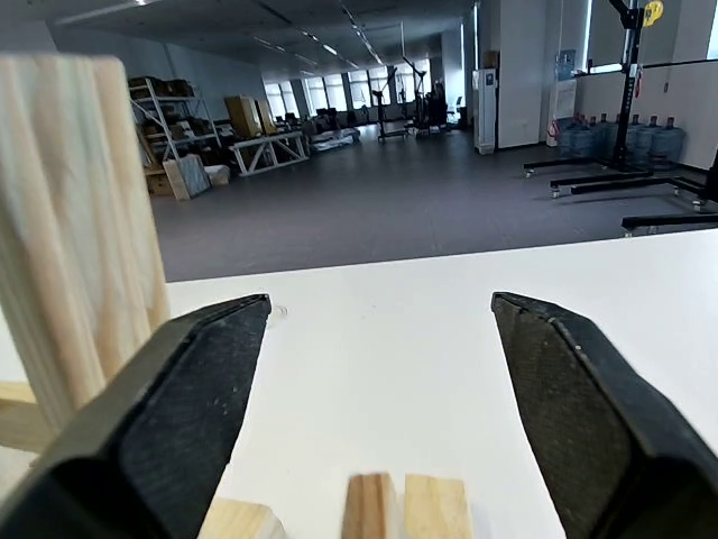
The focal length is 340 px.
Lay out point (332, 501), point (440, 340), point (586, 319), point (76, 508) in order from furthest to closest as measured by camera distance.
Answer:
point (440, 340)
point (332, 501)
point (586, 319)
point (76, 508)

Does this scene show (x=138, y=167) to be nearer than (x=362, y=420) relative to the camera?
Yes

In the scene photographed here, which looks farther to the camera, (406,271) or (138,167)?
(406,271)

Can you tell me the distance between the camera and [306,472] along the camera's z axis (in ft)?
0.773

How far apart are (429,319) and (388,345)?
0.059 metres

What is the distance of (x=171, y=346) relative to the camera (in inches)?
2.49

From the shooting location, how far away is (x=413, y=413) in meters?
0.264

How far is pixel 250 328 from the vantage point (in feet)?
0.288

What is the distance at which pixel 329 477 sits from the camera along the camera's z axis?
22.9cm

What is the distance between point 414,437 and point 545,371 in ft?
0.645

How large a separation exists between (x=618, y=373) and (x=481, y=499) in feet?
0.602

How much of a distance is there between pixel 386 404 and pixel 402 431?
29mm

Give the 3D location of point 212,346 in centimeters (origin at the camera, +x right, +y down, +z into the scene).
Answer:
(-3.3, 1.2, 7.0)

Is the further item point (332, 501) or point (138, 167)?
point (332, 501)

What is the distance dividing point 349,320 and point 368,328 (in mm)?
30

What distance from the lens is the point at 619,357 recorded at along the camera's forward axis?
61mm

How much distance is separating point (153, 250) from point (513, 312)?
0.394ft

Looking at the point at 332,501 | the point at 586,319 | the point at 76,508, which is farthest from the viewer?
the point at 332,501

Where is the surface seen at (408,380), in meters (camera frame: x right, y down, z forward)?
(0.031, 0.083, 0.297)

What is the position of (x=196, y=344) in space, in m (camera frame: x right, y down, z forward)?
(-0.033, 0.011, 0.065)

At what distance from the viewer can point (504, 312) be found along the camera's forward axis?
94 millimetres

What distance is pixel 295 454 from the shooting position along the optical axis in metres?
0.249

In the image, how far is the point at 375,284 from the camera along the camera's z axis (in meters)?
0.461
